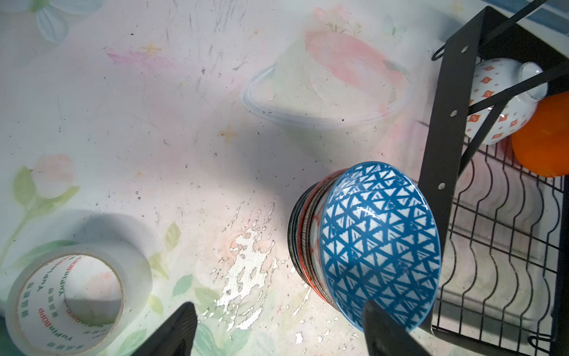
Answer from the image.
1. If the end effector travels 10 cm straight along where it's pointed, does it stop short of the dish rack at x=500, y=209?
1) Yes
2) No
1) Yes
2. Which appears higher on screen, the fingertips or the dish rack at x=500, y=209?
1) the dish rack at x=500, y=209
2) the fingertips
1) the dish rack at x=500, y=209
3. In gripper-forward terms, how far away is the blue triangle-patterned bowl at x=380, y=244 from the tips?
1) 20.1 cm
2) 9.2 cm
2) 9.2 cm
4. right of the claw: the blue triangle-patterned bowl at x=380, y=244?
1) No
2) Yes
2) Yes
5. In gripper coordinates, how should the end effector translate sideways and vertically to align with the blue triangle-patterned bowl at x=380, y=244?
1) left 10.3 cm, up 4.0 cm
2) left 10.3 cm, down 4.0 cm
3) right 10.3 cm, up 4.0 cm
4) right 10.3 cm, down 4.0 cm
4) right 10.3 cm, down 4.0 cm
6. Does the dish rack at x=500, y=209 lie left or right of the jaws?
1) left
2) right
2) right
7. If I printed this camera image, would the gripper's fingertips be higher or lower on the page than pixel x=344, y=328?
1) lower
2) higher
2) higher
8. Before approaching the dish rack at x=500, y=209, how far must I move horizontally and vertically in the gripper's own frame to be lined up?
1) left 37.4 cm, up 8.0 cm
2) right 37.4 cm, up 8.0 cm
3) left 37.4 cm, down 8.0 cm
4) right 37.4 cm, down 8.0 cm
4) right 37.4 cm, down 8.0 cm
